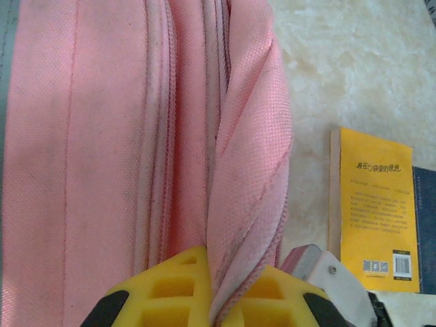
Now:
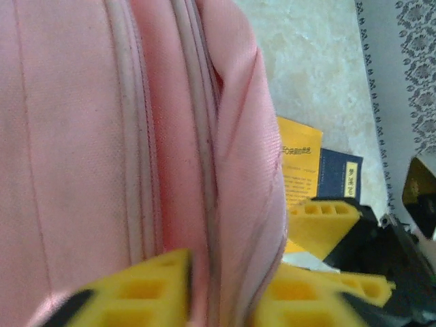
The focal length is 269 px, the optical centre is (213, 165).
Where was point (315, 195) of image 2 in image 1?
[413, 221]
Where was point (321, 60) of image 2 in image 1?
[398, 74]
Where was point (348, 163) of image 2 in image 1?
out of view
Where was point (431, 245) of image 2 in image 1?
out of view
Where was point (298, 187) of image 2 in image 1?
[389, 210]
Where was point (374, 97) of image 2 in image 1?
out of view
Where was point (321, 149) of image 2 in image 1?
[414, 168]
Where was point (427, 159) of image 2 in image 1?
out of view
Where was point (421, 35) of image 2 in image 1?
out of view
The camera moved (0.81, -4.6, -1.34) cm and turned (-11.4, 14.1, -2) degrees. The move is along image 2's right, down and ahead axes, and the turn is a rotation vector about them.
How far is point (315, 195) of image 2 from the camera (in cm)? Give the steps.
Match in image 1: (413, 221)
Lens distortion: small
Corrected for the turn = (413, 221) rotated by (11.4, -14.1, 2) degrees = (321, 168)
Parallax in y = 168 - 195 = -27 px
Pixels from centre = 168 - 165 = 3 px
Depth = (focal length * move down - pixels from centre * move ahead) / parallax = (269 * (-4.6) - 3 * (-1.34)) / (-27) = (-1237.4 - (-4.02)) / (-27) = -1233.38 / (-27) = 45.7 cm
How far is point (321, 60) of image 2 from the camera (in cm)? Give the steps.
Match in image 1: (398, 74)
Lens distortion: small
Corrected for the turn = (398, 74) rotated by (11.4, -14.1, 2) degrees = (327, 31)
Parallax in y = 31 - 60 = -29 px
Pixels from centre = 31 - 165 = -134 px
Depth = (focal length * move down - pixels from centre * move ahead) / parallax = (269 * (-4.6) - (-134) * (-1.34)) / (-29) = (-1237.4 - 179.56) / (-29) = -1416.96 / (-29) = 48.9 cm
